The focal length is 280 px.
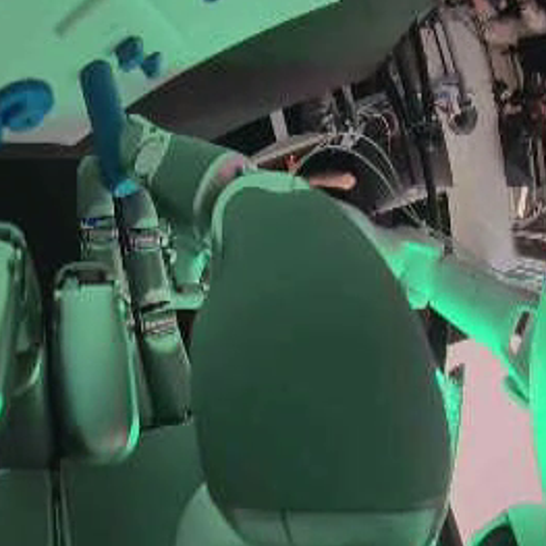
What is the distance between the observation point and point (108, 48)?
173mm

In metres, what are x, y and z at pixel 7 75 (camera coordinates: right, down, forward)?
(-0.197, -0.126, 0.126)

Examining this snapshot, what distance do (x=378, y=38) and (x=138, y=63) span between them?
409mm

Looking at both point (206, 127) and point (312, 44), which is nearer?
point (312, 44)

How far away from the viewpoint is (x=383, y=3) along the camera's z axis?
288 millimetres

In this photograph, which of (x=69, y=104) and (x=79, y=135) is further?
(x=79, y=135)

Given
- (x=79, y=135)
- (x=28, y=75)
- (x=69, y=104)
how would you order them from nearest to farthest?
(x=28, y=75) → (x=69, y=104) → (x=79, y=135)

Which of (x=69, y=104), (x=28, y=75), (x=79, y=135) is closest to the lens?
(x=28, y=75)

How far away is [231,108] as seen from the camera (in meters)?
0.514

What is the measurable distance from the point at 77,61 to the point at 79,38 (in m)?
0.029

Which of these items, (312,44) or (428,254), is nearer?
(312,44)

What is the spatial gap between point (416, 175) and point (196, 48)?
135.0 cm

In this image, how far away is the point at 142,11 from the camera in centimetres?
15.6

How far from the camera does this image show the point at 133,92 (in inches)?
10.92

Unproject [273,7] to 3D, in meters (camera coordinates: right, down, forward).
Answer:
(0.011, -0.207, 0.228)

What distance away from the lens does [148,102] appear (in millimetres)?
325

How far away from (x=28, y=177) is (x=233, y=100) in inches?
14.53

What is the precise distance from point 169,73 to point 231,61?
87 mm

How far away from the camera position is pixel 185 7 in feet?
0.573

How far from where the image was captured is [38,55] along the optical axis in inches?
5.20

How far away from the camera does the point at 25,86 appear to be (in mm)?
146

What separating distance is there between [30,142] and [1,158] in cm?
5.2

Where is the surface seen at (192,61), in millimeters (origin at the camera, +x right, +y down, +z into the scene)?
(-82, -191, 268)
